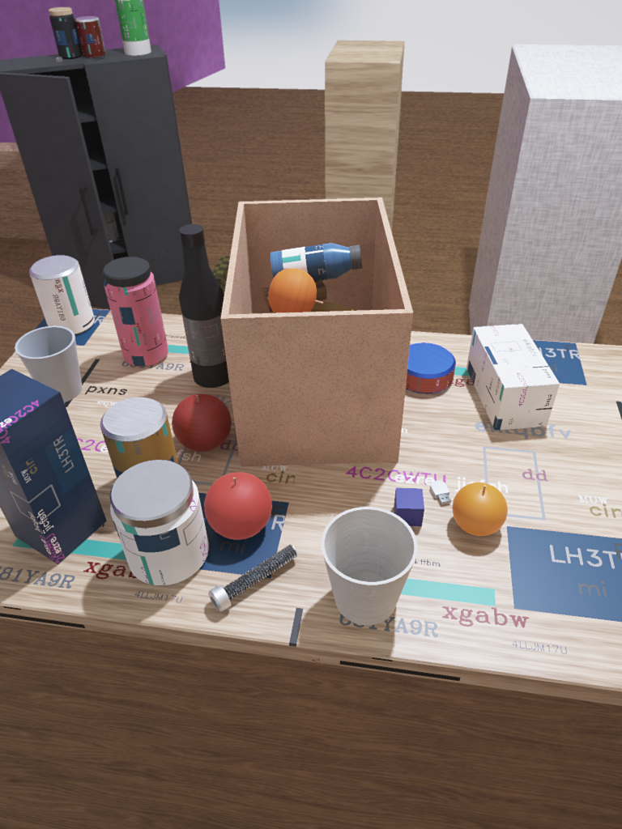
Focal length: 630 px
**Camera-to-point at (151, 482) range in cm? Answer in JSON.**
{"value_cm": 63.6}

**What's the distance from my viewpoint to the cup seen at (53, 366) in cm? Answer in JSON.**
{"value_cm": 85.6}

**Let me know the depth of the jar seen at (159, 521). Answer in cm. Answer in JSON.**
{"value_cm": 60.7}

**Tell me the distance from the camera to the can seen at (429, 368). Answer in cm. Answer in JSON.**
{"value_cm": 89.1}

